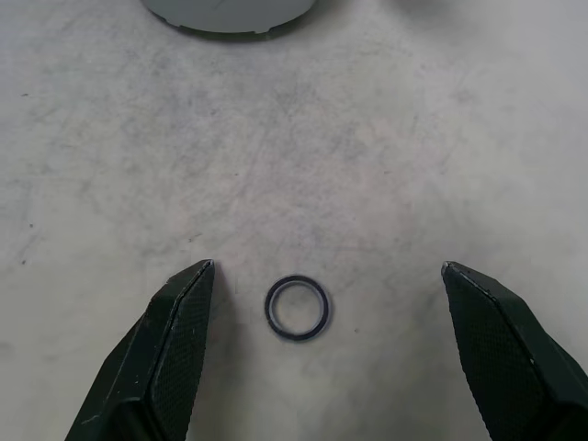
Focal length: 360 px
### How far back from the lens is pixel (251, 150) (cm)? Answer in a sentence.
Pixel (251, 150) lies at roughly 12.2 cm from the camera.

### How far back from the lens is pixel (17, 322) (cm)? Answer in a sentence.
Pixel (17, 322) lies at roughly 9.7 cm from the camera.

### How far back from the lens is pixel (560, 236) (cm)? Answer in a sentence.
Pixel (560, 236) lies at roughly 12.0 cm from the camera.

